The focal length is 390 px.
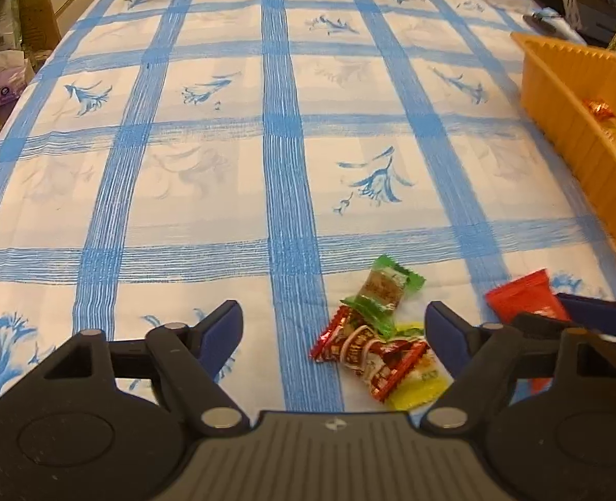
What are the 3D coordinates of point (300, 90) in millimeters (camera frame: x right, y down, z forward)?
(-7, -133, 303)

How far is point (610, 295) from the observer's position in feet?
0.724

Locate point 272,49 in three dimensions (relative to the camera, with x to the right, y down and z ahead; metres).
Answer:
(-0.037, -0.192, 0.334)

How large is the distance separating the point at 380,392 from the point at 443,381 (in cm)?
4.4

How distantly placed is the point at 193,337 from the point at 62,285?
15.3 centimetres

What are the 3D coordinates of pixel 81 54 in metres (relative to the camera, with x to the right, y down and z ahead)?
(-0.250, -0.202, 0.324)

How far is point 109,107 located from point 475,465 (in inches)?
13.42

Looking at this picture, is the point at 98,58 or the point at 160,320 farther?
the point at 98,58

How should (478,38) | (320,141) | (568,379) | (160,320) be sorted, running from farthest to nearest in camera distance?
(478,38) → (320,141) → (160,320) → (568,379)

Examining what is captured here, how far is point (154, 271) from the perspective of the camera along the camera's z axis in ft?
0.697

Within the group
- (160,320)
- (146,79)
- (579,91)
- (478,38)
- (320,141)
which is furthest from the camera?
(478,38)

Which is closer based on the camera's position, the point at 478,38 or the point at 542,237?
the point at 542,237

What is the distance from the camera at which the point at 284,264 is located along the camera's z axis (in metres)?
0.220

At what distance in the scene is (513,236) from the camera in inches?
9.48

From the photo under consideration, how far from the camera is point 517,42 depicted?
0.272 m

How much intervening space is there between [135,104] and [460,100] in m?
0.290

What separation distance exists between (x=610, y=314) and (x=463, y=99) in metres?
0.240

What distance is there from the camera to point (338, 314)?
0.669ft

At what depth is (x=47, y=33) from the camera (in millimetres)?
792

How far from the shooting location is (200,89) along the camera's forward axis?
0.297 metres

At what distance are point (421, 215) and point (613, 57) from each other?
0.361 meters

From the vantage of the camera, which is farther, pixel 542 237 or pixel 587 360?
pixel 542 237

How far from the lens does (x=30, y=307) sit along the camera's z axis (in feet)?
0.629
